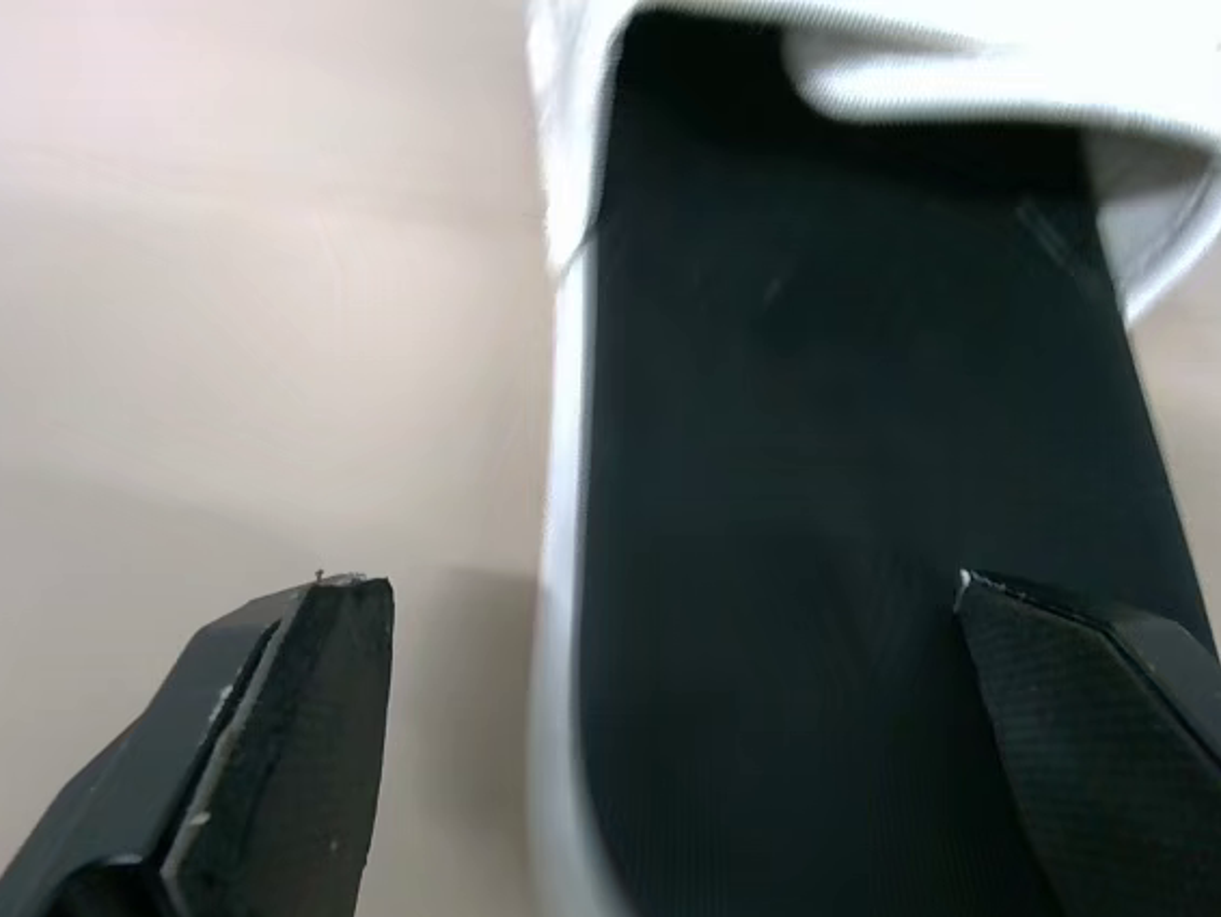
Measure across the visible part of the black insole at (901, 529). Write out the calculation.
True size ~ 8.0 cm
Opposite edges: (587, 520), (1183, 538)
Size in the image = sqrt((1183 - 587)**2 + (538 - 520)**2) = 596 px
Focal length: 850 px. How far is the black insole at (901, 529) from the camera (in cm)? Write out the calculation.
Depth = focal length * true size / size in the image = 850 * 8.0 / 596 = 11.4 cm
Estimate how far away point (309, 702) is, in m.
0.073
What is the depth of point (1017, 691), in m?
0.089
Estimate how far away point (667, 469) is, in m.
0.109
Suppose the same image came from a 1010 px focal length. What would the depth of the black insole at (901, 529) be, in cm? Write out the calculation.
Depth = focal length * true size / size in the image = 1010 * 8.0 / 596 = 13.6 cm
